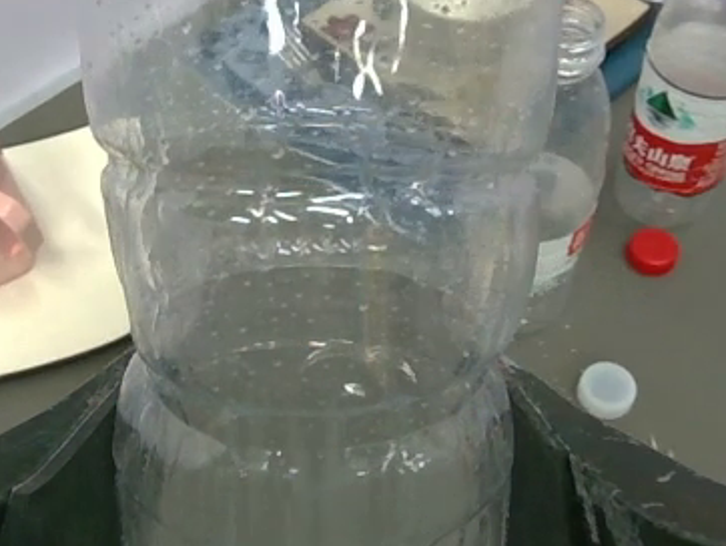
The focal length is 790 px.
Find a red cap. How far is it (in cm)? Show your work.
Pixel: (652, 251)
Edges: (626, 251), (678, 251)
Span in the image = 678 − 626 = 52 px
Actual span ≈ 3.3 cm
Distance = focal length × actual span / span in the image = 790 × 3.3 / 52 = 50.1 cm
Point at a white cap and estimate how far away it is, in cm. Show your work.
Pixel: (606, 388)
Edges: (576, 391), (636, 391)
Span in the image = 636 − 576 = 60 px
Actual span ≈ 3.4 cm
Distance = focal length × actual span / span in the image = 790 × 3.4 / 60 = 44.8 cm
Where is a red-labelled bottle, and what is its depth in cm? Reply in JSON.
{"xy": [700, 81], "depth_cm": 42.1}
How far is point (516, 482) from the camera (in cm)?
10.6
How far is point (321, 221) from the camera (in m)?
0.106
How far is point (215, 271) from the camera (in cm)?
10.8
